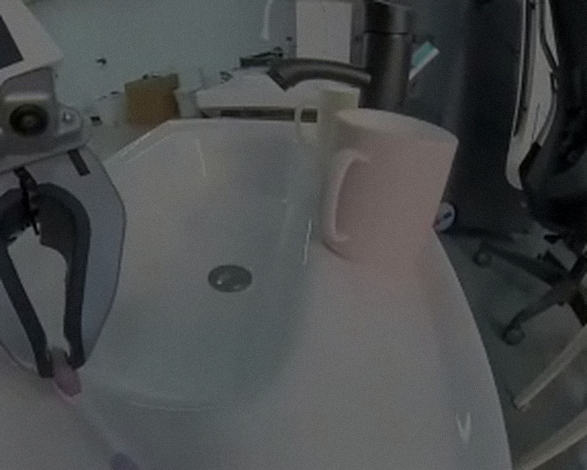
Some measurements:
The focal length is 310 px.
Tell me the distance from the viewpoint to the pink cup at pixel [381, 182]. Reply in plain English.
It's roughly 21.0 cm from the lens.
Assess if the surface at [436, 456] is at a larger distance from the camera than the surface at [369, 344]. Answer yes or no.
No.
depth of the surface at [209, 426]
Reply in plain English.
I'd estimate 12.0 cm.
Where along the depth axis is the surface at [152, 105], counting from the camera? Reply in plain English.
Roughly 433.7 cm from the viewpoint.
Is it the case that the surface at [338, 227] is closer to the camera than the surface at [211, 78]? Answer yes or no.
Yes.
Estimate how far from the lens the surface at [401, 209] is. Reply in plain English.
I'd estimate 21.9 cm.
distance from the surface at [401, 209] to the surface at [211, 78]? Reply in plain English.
They're about 519.1 cm apart.
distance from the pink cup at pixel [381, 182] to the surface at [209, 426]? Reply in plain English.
About 17.3 cm apart.
